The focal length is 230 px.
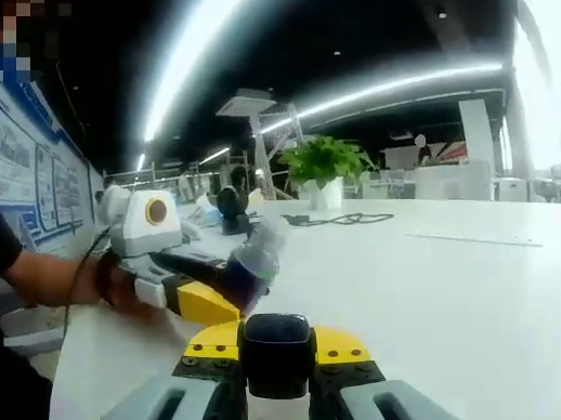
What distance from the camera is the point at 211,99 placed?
12.216 feet

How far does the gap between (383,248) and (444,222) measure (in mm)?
251

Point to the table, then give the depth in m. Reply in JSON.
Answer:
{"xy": [449, 294], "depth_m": 0.178}

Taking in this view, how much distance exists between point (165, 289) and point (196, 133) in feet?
18.650

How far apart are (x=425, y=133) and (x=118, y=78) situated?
643.4 centimetres

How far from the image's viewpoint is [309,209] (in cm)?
101.3

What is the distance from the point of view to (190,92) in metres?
3.316

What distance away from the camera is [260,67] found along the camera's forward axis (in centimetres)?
298.5

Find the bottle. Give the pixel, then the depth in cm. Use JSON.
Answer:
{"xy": [253, 263], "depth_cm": 15.1}

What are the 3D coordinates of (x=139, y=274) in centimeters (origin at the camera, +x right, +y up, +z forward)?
(-12.2, -5.4, 16.4)

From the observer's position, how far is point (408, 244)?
1.208 ft

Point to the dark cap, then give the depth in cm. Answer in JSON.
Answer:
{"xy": [276, 350], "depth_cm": 8.3}

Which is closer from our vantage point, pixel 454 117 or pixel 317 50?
pixel 317 50

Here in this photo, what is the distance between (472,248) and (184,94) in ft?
13.732

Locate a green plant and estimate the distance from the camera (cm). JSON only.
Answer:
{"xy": [325, 165], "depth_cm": 85.9}

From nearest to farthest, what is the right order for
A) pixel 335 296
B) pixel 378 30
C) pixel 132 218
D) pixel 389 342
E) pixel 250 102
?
pixel 389 342
pixel 132 218
pixel 335 296
pixel 378 30
pixel 250 102

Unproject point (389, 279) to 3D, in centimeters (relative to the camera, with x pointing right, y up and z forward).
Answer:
(13.4, -8.6, 25.0)

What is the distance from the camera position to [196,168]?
528.8 cm

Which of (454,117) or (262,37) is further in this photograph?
(454,117)

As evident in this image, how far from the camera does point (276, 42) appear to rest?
7.898ft

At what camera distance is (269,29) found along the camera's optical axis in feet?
6.965
